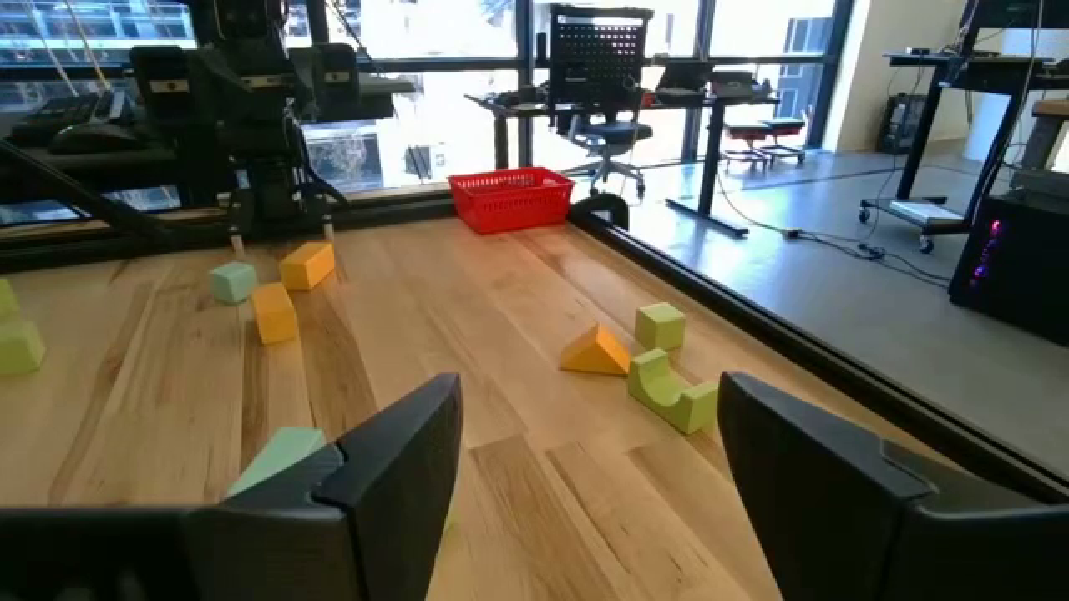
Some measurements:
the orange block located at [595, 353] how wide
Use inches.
1.8 inches

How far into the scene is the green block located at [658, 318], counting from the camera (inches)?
17.7 inches

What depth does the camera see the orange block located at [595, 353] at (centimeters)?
42.3 centimeters

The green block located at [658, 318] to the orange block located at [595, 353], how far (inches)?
2.6 inches

